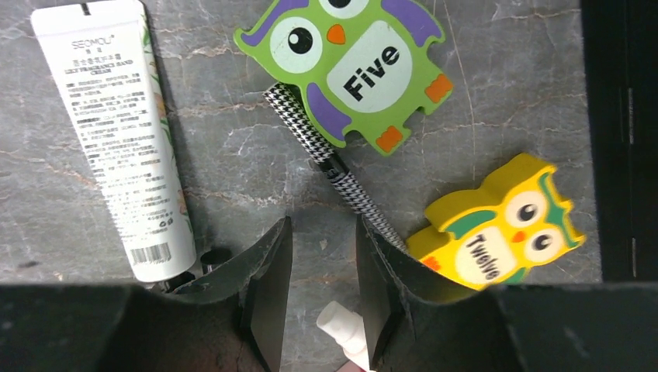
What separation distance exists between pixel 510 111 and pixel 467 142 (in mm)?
22

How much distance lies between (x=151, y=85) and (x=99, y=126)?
0.024 metres

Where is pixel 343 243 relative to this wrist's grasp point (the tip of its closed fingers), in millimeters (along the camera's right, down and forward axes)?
(9, 10, 12)

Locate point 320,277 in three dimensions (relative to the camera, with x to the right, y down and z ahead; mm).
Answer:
(-4, 45, 167)

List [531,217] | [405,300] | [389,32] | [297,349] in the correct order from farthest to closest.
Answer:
[297,349]
[531,217]
[389,32]
[405,300]

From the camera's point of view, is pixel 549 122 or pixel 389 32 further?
pixel 549 122

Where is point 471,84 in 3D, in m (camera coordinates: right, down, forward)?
(0.060, -0.043, 0.139)

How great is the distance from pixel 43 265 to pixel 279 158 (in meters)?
0.119

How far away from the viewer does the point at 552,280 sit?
0.602 feet

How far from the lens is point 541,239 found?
15.0 centimetres

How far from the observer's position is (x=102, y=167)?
0.123m

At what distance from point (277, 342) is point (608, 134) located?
0.158 m

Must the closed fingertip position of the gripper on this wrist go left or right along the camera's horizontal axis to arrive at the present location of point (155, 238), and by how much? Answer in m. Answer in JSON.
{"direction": "left", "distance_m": 0.064}

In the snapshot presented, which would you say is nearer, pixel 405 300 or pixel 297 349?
pixel 405 300

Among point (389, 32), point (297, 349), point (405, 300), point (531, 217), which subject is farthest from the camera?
point (297, 349)

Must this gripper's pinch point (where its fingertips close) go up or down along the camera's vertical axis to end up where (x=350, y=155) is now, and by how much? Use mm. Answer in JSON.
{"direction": "up", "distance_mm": 30}

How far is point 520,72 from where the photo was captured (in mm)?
139

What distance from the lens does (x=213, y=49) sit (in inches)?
4.92

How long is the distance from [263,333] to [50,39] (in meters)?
0.125

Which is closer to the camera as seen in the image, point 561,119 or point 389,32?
point 389,32

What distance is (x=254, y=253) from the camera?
0.327 ft

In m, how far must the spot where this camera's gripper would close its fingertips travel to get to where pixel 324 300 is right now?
0.048

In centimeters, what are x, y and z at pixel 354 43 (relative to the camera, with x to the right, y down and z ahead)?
(1.0, -5.0, 11.7)

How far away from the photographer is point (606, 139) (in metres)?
0.145

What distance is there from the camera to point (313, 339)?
18.2 cm

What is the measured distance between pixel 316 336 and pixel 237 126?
11.9 centimetres

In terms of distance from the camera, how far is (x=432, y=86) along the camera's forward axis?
0.413 feet
